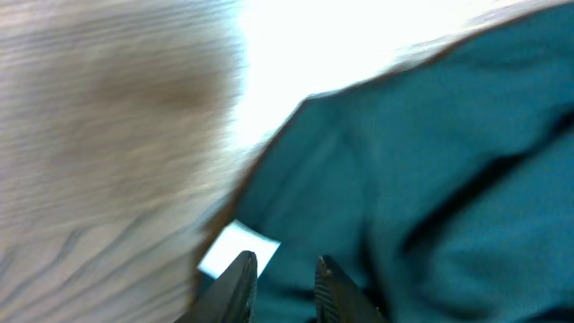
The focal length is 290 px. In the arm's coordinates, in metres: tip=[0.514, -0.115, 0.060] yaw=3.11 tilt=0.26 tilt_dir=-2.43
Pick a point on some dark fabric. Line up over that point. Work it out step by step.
Dark fabric: pixel (433, 133)
Going straight down, the gripper lands at: (263, 191)
Gap right in the picture ≈ 0.098 m
Gap up in the picture ≈ 0.030 m
Picture right, in the arm's axes = (cos(yaw), sin(yaw)) = (cos(3.11), sin(3.11)) = (-1.000, 0.032)
Picture up, in the arm's axes = (-sin(yaw), cos(yaw)) = (-0.032, -1.000)
Move = gap right * picture right + gap up * picture up = 0.098 * (-1.000, 0.032) + 0.030 * (-0.032, -1.000) = (-0.099, -0.027) m
Goal = tip + move = (0.514, -0.115) + (-0.099, -0.027) = (0.415, -0.142) m
Distance to move = sqrt((-0.099)^2 + (-0.027)^2) = 0.103 m
Already lined up (within 0.02 m)? 0.103 >= 0.02, so no
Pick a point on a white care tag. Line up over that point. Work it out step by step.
White care tag: pixel (238, 239)
Going straight down, the gripper lands at: (263, 191)
Gap right in the picture ≈ -0.014 m
Gap up in the picture ≈ -0.025 m
Picture right, in the arm's axes = (cos(yaw), sin(yaw)) = (cos(3.11), sin(3.11)) = (-1.000, 0.032)
Picture up, in the arm's axes = (-sin(yaw), cos(yaw)) = (-0.032, -1.000)
Move = gap right * picture right + gap up * picture up = -0.014 * (-1.000, 0.032) + (-0.025) * (-0.032, -1.000) = (0.015, 0.025) m
Goal = tip + move = (0.514, -0.115) + (0.015, 0.025) = (0.529, -0.090) m
Distance to move = sqrt(0.015^2 + 0.025^2) = 0.029 m
Already lined up (within 0.02 m)? 0.029 >= 0.02, so no
